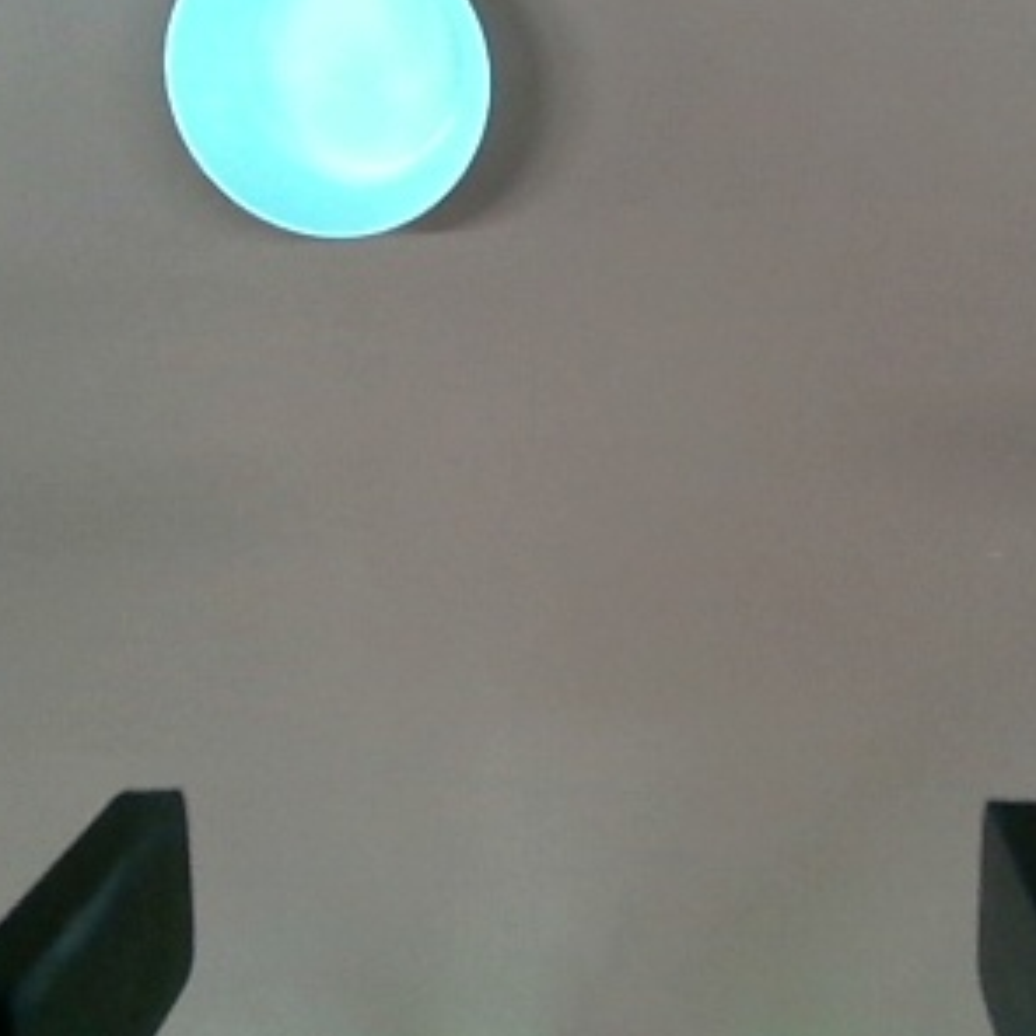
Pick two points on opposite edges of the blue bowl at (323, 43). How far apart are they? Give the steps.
Actual size ≈ 12.2 cm
Edges: (166, 73), (488, 73)
Apparent size = 488 − 166 = 322 px
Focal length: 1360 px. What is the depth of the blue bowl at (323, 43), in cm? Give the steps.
Depth = focal length × actual size / apparent size = 1360 × 12.2 / 322 = 51.5 cm
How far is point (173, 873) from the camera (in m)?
0.144
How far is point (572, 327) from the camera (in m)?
0.568
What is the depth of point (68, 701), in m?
0.625
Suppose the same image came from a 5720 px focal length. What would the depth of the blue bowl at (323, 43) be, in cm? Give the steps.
Depth = focal length × actual size / apparent size = 5720 × 12.2 / 322 = 216.7 cm
